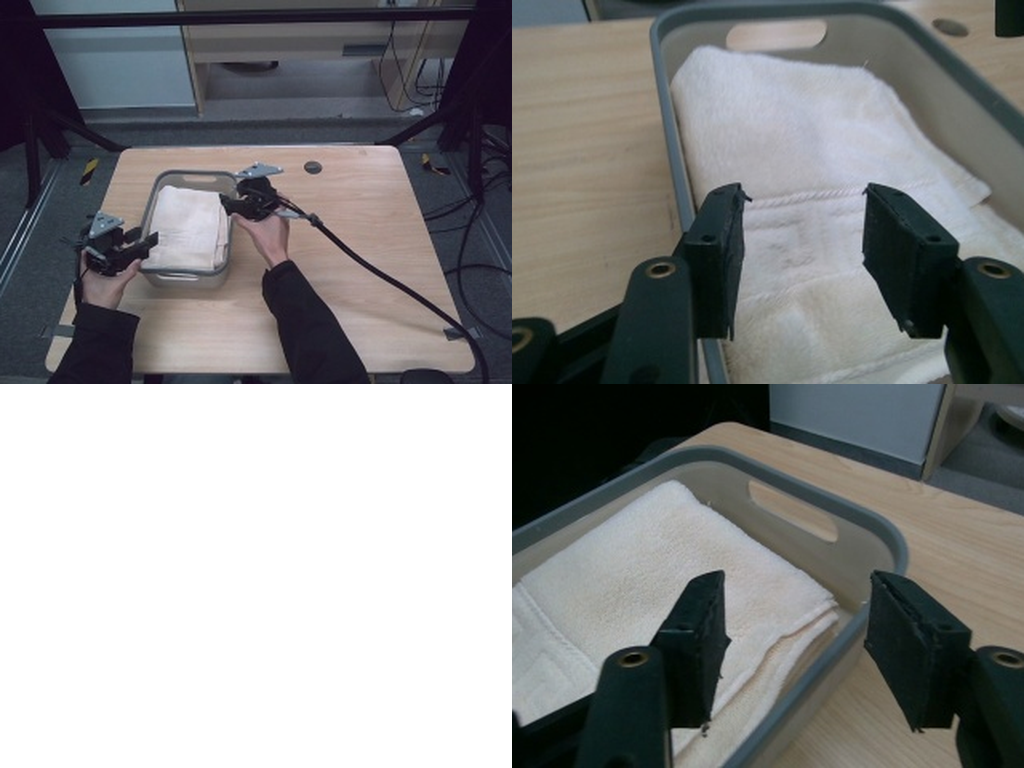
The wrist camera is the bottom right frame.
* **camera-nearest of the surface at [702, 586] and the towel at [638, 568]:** The surface at [702, 586]
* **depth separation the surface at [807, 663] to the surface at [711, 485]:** 8.7 centimetres
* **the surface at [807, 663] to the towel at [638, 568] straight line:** 11.1 centimetres
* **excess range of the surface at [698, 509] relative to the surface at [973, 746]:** 16.0 centimetres
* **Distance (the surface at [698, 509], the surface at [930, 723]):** 18.6 centimetres
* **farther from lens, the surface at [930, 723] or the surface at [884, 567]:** The surface at [884, 567]
